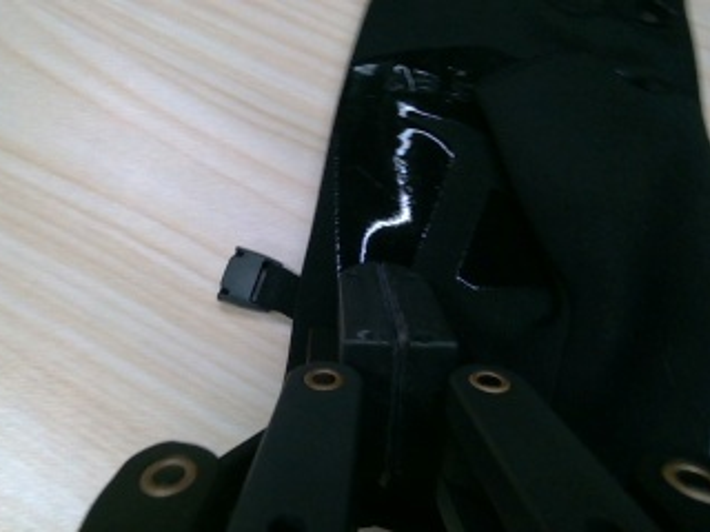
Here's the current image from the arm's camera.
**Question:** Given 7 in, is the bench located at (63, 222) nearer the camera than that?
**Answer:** yes

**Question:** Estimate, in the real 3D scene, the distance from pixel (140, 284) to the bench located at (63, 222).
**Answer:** The vector from pixel (140, 284) to the bench located at (63, 222) has a length of 1.1 in.

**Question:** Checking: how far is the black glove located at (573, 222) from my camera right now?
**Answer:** In camera coordinates, the black glove located at (573, 222) has a depth of 4.7 in.

